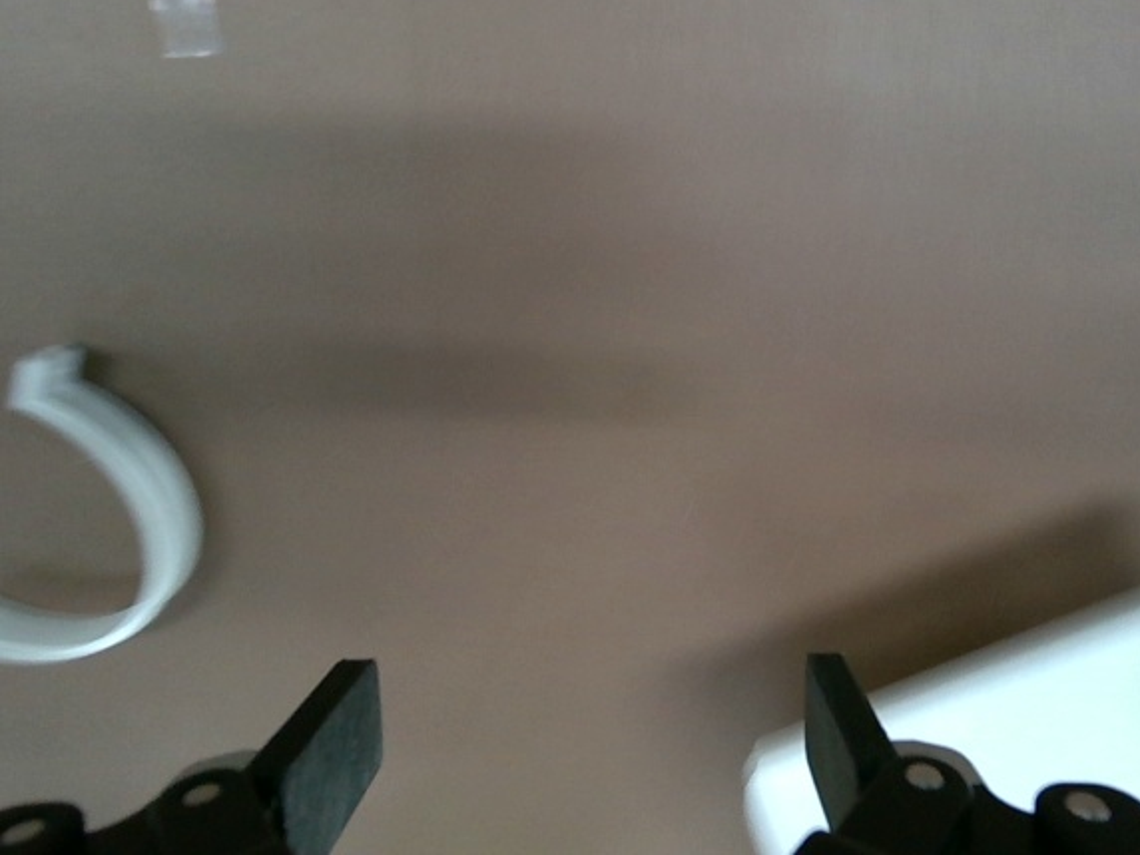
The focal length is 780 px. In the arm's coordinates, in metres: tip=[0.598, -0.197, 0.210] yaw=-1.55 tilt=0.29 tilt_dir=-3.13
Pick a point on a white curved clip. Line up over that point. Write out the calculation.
White curved clip: at (50, 391)
Spot straight below the gripper: (622, 347)
Gap right in the image ≈ -0.267 m
Gap up in the image ≈ -0.011 m
Image right, in the arm's axes = (cos(yaw), sin(yaw)) = (cos(-1.55), sin(-1.55)) = (0.021, -1.000)
Image up, in the arm's axes = (-sin(yaw), cos(yaw)) = (1.000, 0.021)
Move = gap right × image right + gap up × image up = -0.267 × (0.021, -1.000) + (-0.011) × (1.000, 0.021) = (-0.017, 0.267) m
Target = tip + move = (0.598, -0.197) + (-0.017, 0.267) = (0.581, 0.070) m
Distance to move = √((-0.017)² + 0.267²) = 0.268 m
Lined up to begin with (within 0.02 m)? 0.268 ≥ 0.02, so no
